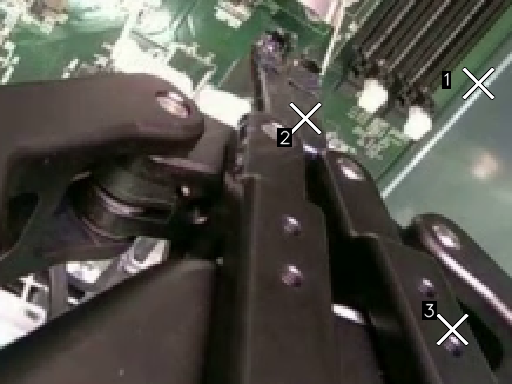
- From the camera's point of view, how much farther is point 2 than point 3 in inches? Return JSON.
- {"answer_in": 2.0}
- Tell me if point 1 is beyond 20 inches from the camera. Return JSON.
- {"answer": false}
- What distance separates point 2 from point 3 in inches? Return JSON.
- {"answer_in": 2.5}
